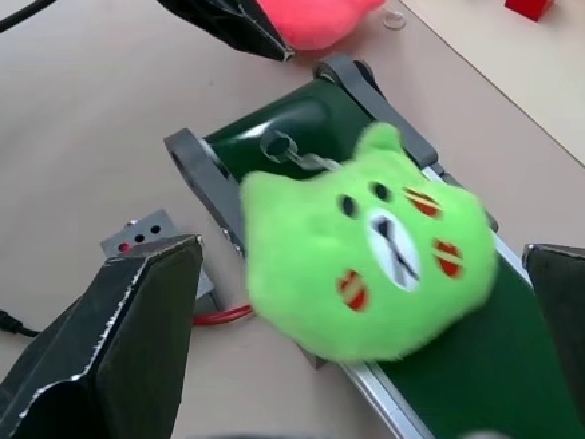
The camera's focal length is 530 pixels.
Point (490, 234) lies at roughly 20.8 centimetres from the camera.
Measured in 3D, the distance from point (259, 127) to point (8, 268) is 16.8 centimetres.
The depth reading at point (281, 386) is 27.7 centimetres.
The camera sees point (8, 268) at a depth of 31.4 centimetres.
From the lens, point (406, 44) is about 39.7 centimetres away.
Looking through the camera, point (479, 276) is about 20.0 centimetres away.
